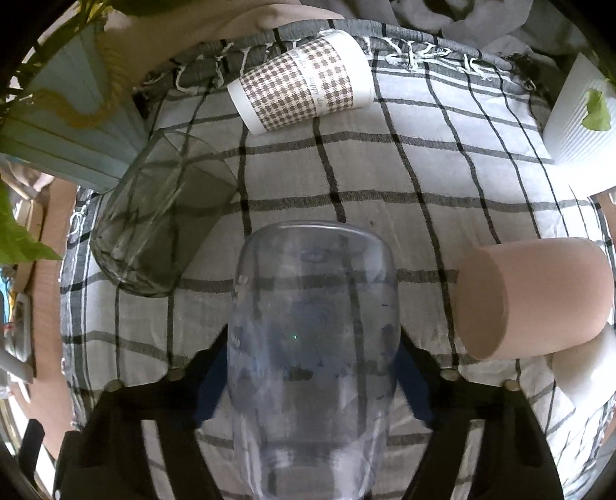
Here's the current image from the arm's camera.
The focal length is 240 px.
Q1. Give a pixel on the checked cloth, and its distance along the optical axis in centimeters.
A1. (385, 185), 15.0 cm

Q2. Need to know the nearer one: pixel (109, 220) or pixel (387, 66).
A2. pixel (109, 220)

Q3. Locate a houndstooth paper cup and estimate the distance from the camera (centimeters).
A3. (304, 83), 12.3 cm

